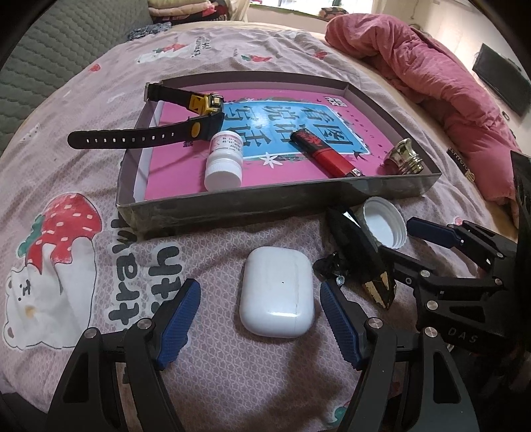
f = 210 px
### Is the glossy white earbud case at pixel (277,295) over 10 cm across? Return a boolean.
false

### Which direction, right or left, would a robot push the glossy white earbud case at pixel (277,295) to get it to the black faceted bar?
right

